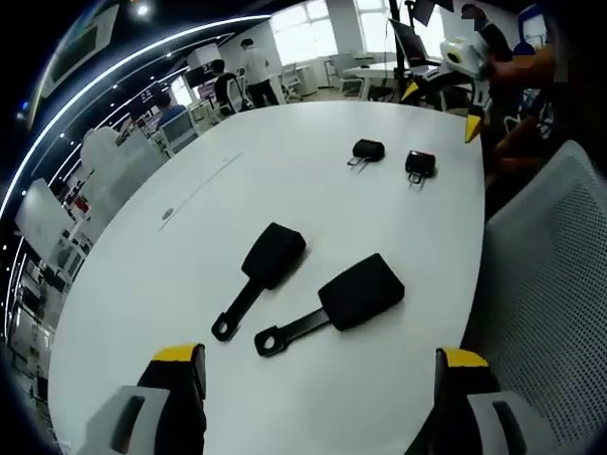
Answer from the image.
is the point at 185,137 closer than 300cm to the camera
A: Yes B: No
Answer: A: Yes
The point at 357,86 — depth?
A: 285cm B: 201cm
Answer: B: 201cm
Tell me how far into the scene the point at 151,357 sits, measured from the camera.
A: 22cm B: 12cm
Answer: A: 22cm
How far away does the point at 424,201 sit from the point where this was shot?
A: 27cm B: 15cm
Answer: A: 27cm
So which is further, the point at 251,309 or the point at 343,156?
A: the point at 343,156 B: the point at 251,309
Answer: A: the point at 343,156
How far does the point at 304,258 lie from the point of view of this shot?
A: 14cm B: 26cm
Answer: B: 26cm
